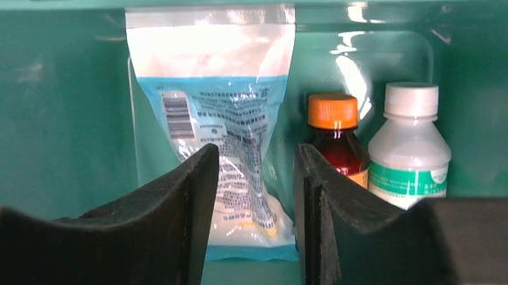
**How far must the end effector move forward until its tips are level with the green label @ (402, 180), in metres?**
0.007 metres

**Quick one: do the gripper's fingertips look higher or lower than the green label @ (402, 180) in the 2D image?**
higher

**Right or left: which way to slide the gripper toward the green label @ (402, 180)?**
right

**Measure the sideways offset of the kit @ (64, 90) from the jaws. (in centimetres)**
9.4 centimetres left

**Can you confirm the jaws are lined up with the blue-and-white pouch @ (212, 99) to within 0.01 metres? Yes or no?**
no

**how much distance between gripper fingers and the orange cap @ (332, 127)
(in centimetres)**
5.9 centimetres

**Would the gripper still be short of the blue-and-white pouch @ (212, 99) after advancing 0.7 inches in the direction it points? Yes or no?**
yes

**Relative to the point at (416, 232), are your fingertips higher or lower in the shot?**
higher

